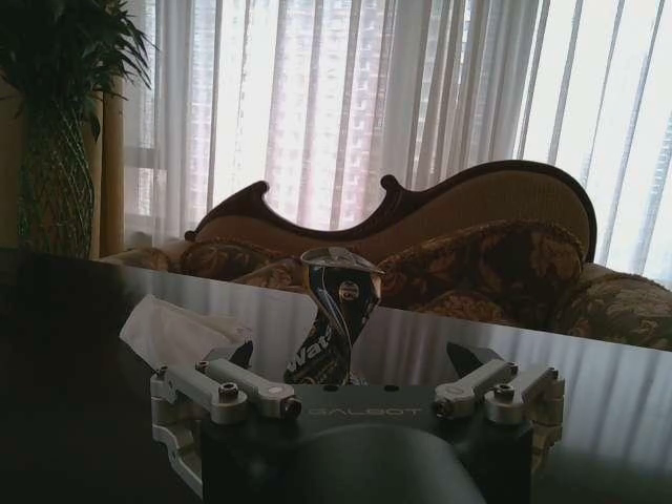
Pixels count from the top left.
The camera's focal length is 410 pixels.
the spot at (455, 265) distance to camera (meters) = 1.39
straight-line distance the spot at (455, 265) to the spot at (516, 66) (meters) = 1.27
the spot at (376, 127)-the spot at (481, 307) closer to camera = spot at (481, 307)
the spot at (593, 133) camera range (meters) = 1.99
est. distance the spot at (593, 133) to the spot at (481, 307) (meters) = 1.33
